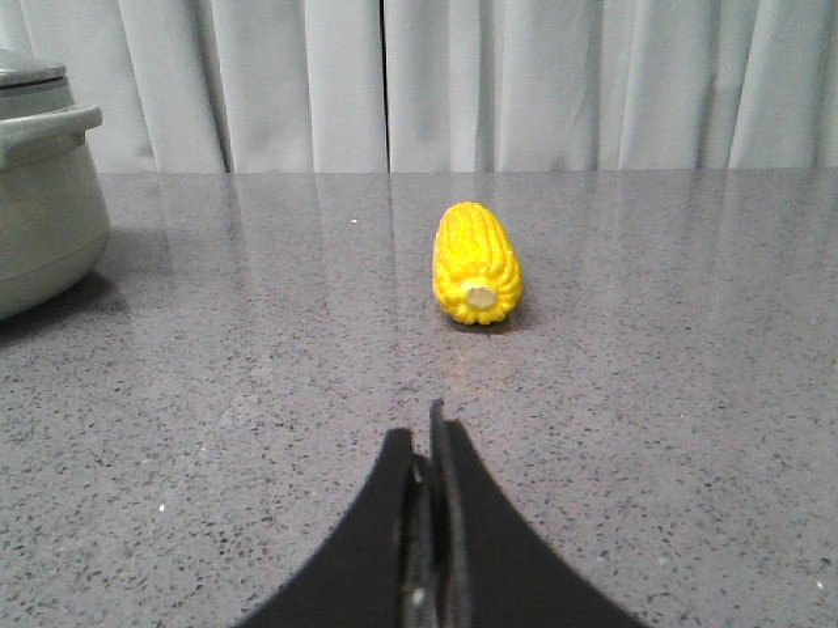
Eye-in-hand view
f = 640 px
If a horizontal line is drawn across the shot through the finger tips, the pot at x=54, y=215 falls above it.
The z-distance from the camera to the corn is 362 mm.
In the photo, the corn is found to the right of the gripper.
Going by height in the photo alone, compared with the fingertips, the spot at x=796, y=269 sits higher.
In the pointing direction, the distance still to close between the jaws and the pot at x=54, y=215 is 282 mm.
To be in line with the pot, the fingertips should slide 221 mm left.
